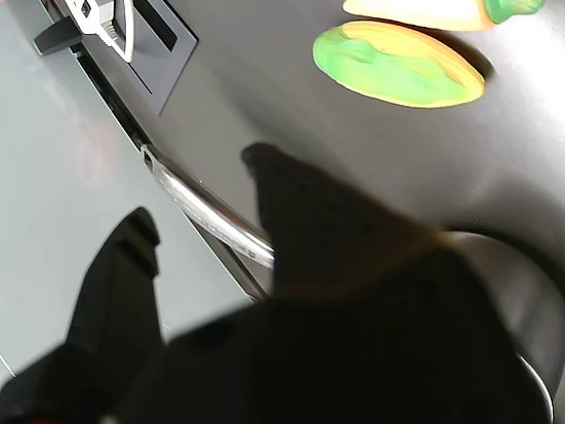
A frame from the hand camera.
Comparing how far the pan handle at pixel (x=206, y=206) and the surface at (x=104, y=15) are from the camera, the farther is the surface at (x=104, y=15).
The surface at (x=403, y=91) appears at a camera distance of 256 mm.
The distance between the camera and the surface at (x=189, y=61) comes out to 438 mm.
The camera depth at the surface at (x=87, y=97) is 581 mm.
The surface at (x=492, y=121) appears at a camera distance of 266 mm.
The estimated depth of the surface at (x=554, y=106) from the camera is 227 mm.
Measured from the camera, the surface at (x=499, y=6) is 190 mm away.
